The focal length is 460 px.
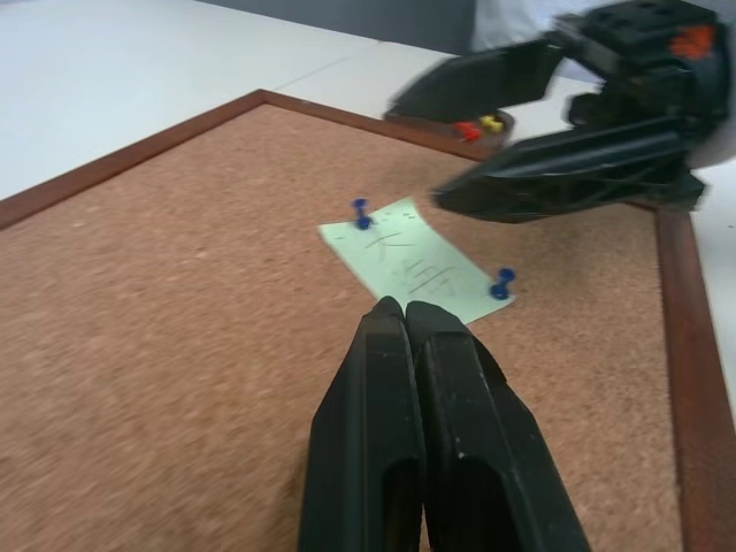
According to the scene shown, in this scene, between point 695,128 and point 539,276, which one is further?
point 539,276

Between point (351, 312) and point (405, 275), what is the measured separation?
0.031m

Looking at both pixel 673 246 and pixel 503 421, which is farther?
pixel 673 246

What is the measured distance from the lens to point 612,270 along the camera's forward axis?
20.1cm

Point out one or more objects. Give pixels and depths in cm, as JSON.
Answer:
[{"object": "green note", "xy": [415, 260], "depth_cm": 19.2}]

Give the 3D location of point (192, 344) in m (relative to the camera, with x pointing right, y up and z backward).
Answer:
(-0.057, -0.021, -0.146)

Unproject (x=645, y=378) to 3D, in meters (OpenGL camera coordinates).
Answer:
(0.095, -0.034, -0.154)

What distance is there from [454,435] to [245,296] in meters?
0.122

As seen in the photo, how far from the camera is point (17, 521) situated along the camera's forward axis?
0.103 metres

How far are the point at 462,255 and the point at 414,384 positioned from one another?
137 millimetres

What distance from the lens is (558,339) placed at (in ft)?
0.539

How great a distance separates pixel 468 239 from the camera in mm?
209

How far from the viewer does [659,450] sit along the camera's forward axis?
5.26 inches

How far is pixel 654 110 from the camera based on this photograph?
0.478 feet

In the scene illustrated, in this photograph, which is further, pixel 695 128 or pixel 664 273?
pixel 664 273

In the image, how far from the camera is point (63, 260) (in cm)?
17.2

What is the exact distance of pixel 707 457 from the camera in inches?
5.20

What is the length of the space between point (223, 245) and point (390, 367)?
13.8 cm
